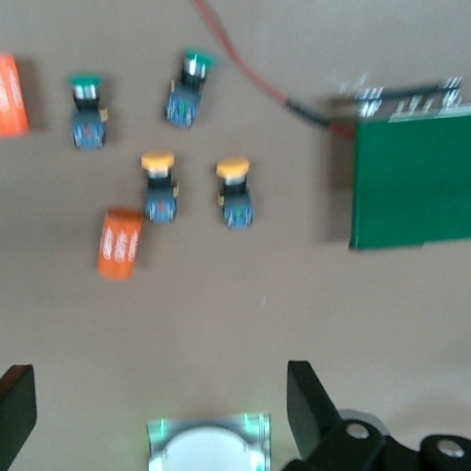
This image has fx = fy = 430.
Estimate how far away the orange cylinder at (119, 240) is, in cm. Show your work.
Physical size ≈ 8.9 cm
Edges: (112, 279), (126, 209)
Size in pixels = √((126 - 112)² + (279 - 209)²) = 71 px
Distance from the camera = focal length · physical size / size in pixels = 430 · 8.9 / 71 = 53.9 cm
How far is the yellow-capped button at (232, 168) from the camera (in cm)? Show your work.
Physical size ≈ 3.7 cm
Edges: (216, 168), (248, 168)
Size in pixels = 248 - 216 = 32 px
Distance from the camera = focal length · physical size / size in pixels = 430 · 3.7 / 32 = 49.7 cm
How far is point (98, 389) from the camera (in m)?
0.647
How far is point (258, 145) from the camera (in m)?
0.519
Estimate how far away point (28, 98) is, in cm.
49.5
